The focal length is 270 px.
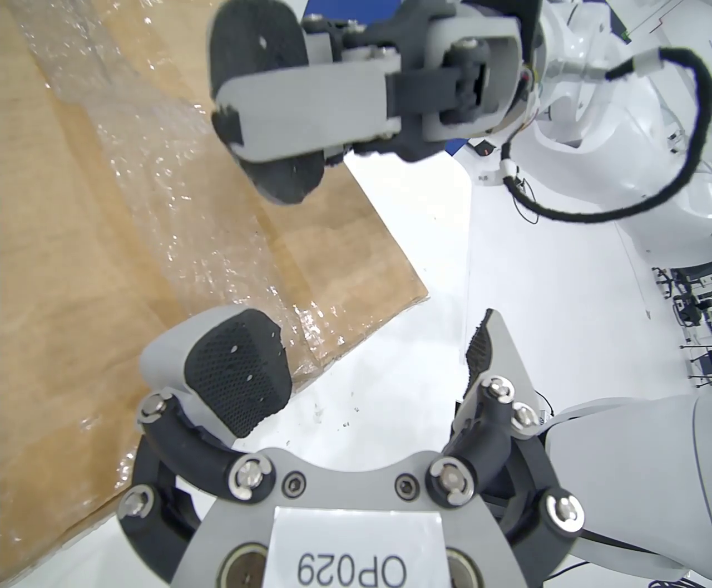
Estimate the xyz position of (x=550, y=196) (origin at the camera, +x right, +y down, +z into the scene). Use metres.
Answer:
(2.135, -1.063, 2.659)

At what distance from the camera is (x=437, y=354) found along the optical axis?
39.5cm

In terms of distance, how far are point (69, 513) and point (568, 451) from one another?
0.585m

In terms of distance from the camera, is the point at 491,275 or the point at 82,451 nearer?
the point at 82,451

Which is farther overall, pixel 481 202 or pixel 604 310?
pixel 604 310

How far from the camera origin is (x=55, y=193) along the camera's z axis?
0.651ft

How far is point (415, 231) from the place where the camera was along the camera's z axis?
1.534 feet

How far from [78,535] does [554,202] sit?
359.9 cm

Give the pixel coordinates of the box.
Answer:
[84,223]

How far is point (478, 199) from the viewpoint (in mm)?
2017

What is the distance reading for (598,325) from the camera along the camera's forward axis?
2.187m

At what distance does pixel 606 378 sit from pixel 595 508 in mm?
2392

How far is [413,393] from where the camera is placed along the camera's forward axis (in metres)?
0.353

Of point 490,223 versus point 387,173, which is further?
point 490,223

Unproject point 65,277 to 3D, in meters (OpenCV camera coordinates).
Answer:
(-0.232, -0.018, 0.207)

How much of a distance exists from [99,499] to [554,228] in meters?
3.287

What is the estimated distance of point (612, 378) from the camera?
200.1cm

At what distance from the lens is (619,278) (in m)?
2.818
